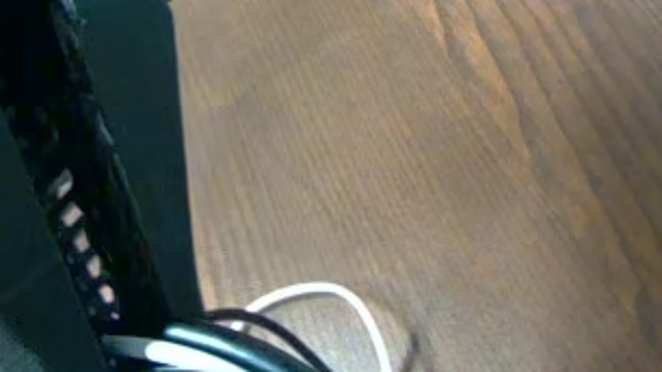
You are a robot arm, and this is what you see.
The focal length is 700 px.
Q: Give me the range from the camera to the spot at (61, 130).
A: 110 millimeters
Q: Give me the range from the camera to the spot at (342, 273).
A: 339 millimeters
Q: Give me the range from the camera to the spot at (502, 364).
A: 298 millimeters
